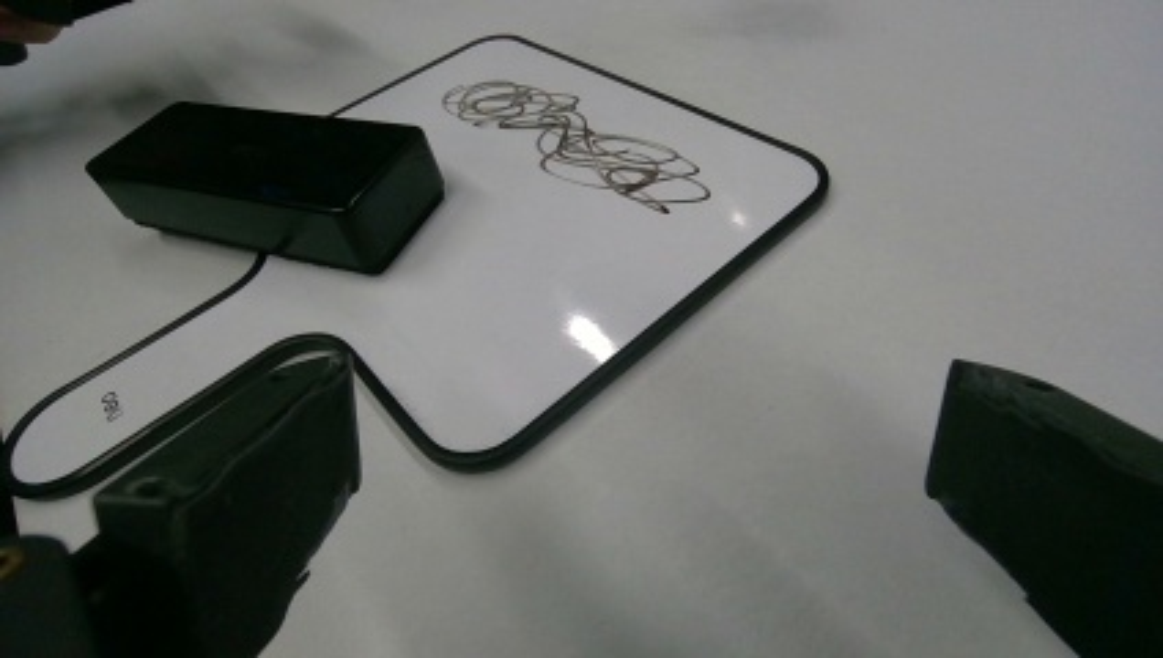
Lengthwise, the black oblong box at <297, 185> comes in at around 0.129 metres.
